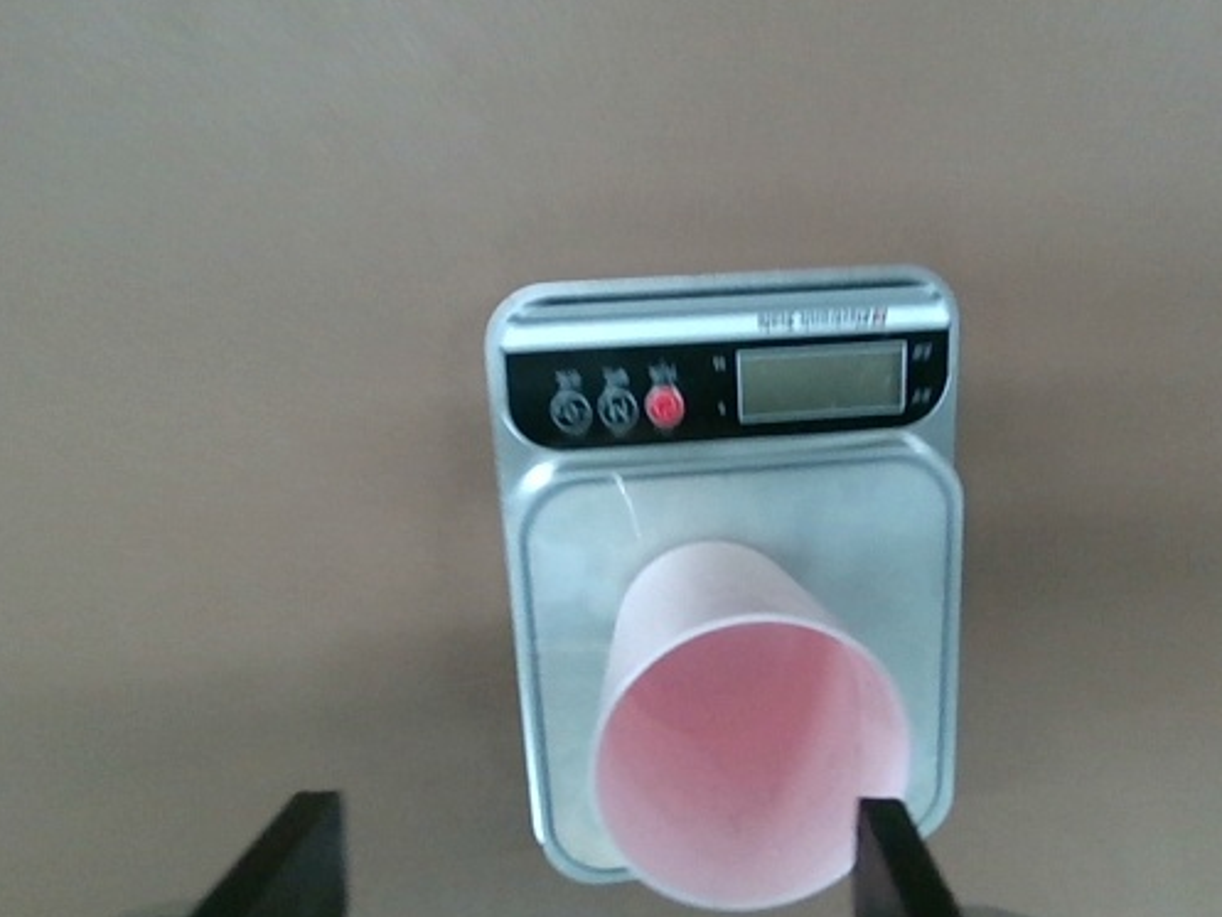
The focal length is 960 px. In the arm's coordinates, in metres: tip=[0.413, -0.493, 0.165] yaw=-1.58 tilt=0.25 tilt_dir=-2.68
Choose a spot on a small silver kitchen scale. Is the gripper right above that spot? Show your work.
Small silver kitchen scale: pixel (716, 387)
Going straight down, the gripper lands at: (575, 525)
Error right in the picture ≈ 0.047 m
Error up in the picture ≈ 0.040 m
Picture right, in the arm's axes = (cos(yaw), sin(yaw)) = (cos(-1.58), sin(-1.58)) = (-0.009, -1.000)
Picture up, in the arm's axes = (-sin(yaw), cos(yaw)) = (1.000, -0.009)
Move = error right × picture right + error up × picture up = 0.047 × (-0.009, -1.000) + 0.040 × (1.000, -0.009) = (0.040, -0.047) m
Target = tip + move = (0.413, -0.493) + (0.040, -0.047) = (0.453, -0.540) m
Distance to move = √(0.040² + (-0.047)²) = 0.062 m
Lined up (within 0.02 m)? 0.062 ≥ 0.02, so no
